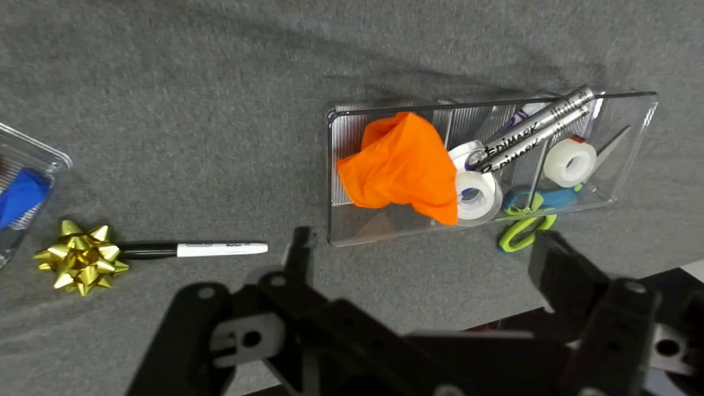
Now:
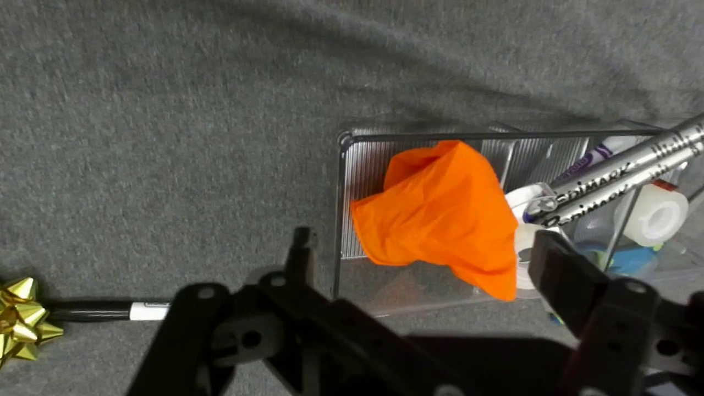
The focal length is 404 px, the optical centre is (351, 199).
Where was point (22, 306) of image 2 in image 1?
[102, 247]
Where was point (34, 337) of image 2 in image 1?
[112, 269]
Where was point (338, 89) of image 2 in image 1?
[324, 77]
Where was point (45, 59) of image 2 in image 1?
[116, 66]
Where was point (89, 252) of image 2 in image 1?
[146, 206]
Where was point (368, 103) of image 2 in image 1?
[347, 86]
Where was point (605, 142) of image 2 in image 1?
[523, 107]
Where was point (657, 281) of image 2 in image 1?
[583, 217]
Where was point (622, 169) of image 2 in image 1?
[532, 127]
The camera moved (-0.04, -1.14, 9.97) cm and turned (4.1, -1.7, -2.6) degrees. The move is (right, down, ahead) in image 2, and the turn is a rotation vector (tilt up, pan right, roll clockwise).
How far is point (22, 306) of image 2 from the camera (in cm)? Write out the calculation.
Same point in image 1: (102, 247)
Lens distortion: small
Without the rotation = (102, 247) rotated by (-4.1, 1.7, 2.6) degrees = (113, 264)
Disparity in x = 113 - 22 = 91 px
Pixels from centre = 113 - 351 = -238 px
Depth = (focal length · move right - pixels from centre · move ahead) / disparity = (404 · (-0.04) - (-238) · 9.97) / 91 = (-16.16 - (-2372.86)) / 91 = 2356.7 / 91 = 25.9 cm
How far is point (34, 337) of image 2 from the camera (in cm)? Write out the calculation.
Same point in image 1: (112, 269)
Lens distortion: small
Without the rotation = (112, 269) rotated by (-4.1, 1.7, 2.6) degrees = (121, 287)
Disparity in x = 121 - 34 = 87 px
Pixels from centre = 121 - 351 = -230 px
Depth = (focal length · move right - pixels from centre · move ahead) / disparity = (404 · (-0.04) - (-230) · 9.97) / 87 = (-16.16 - (-2293.1)) / 87 = 2276.94 / 87 = 26.2 cm
